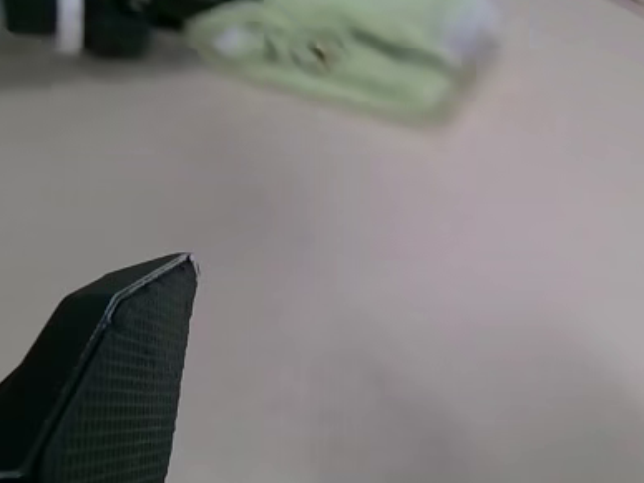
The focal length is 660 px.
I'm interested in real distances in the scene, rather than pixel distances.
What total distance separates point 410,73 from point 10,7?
211mm

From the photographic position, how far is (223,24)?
1.188 feet

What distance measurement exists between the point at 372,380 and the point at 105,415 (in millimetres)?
163

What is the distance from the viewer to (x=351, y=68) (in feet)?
1.26

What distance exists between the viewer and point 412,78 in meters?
0.38

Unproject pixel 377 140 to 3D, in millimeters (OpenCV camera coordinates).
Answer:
(29, -52, 337)

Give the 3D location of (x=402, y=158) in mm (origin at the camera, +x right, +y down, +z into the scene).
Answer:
(41, -42, 328)

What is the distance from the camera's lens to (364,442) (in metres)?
0.21

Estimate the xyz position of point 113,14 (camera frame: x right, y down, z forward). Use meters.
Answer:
(-0.103, -0.114, 0.332)

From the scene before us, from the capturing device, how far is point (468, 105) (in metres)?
0.37

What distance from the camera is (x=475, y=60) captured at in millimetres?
403

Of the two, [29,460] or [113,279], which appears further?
[113,279]

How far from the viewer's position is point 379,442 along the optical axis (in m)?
0.21

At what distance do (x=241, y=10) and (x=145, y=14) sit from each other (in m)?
0.06

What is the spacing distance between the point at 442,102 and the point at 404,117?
0.097 feet

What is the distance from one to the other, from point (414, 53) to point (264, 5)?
0.313 feet

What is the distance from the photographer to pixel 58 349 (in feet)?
0.23

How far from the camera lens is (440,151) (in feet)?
1.09

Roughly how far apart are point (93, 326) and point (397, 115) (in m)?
0.30
